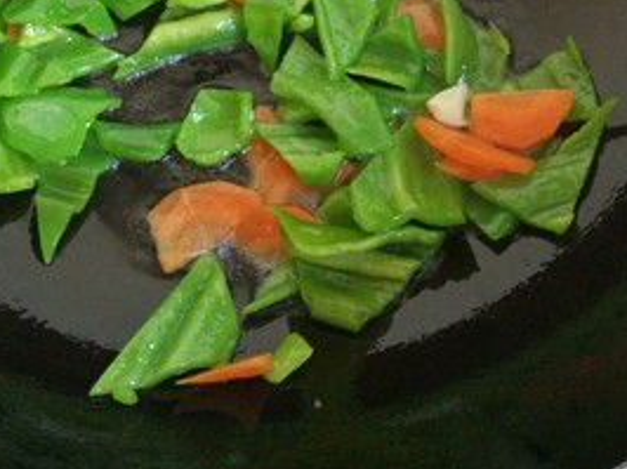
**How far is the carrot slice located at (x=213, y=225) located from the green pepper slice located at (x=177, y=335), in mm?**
35 millimeters

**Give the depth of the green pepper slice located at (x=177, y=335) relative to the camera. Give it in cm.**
51.3 centimeters

